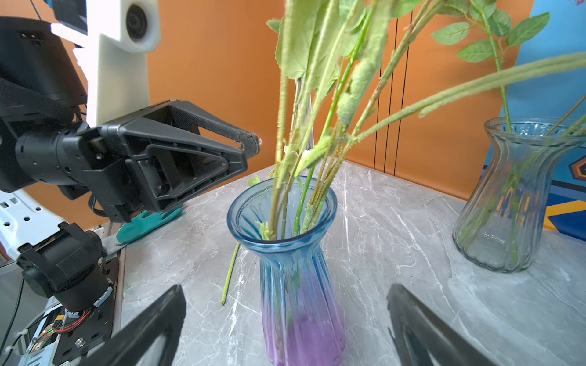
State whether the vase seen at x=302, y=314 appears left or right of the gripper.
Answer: right
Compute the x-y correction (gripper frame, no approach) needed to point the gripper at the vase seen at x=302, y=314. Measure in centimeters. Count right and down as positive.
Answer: [1.4, 11.8]
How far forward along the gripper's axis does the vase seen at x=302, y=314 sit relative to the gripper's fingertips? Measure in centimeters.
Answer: 6.5
